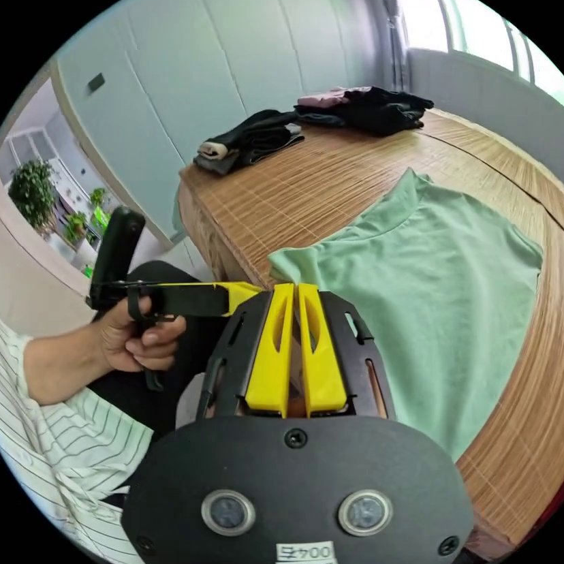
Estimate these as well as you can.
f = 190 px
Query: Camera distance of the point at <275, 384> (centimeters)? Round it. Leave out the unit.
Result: 6
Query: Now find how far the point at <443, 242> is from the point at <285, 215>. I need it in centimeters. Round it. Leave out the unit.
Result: 31
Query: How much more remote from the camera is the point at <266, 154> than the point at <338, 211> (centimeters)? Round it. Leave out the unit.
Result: 25
